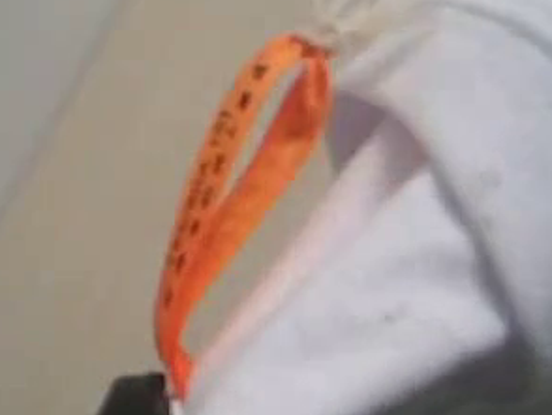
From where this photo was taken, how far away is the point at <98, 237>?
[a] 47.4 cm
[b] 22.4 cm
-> [a] 47.4 cm
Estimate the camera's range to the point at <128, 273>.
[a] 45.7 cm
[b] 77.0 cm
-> [a] 45.7 cm
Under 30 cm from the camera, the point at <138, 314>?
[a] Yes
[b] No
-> [b] No
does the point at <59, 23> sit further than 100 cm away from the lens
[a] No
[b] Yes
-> [a] No
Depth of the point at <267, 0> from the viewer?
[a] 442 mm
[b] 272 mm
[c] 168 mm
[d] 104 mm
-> [a] 442 mm
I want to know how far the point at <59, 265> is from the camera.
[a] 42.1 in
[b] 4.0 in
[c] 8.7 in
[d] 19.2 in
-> [d] 19.2 in
